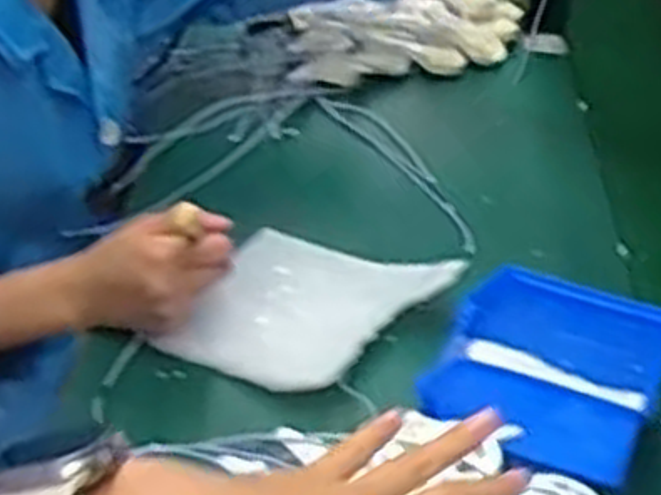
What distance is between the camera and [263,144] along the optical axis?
1.05 meters

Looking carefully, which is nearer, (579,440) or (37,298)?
(579,440)

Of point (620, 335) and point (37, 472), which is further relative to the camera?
point (620, 335)

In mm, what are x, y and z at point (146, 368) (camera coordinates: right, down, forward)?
(-121, 80, 808)

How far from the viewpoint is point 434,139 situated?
114.5 cm

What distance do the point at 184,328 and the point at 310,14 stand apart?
1.560 ft

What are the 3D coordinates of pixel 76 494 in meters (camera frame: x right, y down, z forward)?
(-0.081, 0.078, 0.391)

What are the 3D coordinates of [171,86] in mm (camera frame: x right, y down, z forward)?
(-144, -146, 1111)

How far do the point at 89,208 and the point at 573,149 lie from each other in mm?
474

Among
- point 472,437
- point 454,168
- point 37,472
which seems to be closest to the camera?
point 37,472

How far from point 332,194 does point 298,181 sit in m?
0.03

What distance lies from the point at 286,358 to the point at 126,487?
417mm

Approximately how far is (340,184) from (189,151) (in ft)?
0.45

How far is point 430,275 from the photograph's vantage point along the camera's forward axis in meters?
0.87

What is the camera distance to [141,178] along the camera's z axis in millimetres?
988

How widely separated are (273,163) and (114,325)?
269 mm

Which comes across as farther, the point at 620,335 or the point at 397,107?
the point at 397,107

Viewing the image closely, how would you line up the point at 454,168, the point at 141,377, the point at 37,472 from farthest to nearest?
the point at 454,168, the point at 141,377, the point at 37,472

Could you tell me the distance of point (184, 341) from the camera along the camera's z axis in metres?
0.84

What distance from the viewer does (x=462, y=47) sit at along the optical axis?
1202 mm

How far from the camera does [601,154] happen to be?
1.19 m

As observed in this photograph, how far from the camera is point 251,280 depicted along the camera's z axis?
87.9 centimetres

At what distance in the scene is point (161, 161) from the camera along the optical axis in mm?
1007
